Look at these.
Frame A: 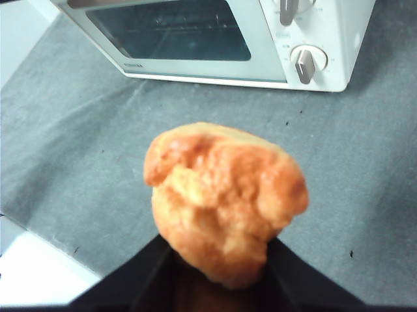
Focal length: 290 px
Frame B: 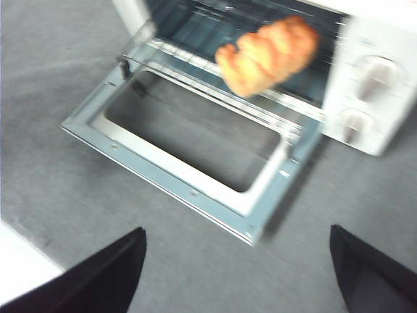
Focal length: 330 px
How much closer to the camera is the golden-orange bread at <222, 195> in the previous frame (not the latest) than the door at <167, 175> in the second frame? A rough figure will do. 31cm
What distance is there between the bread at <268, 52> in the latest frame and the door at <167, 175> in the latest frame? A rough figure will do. 18cm
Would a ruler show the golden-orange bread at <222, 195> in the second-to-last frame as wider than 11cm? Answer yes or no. no
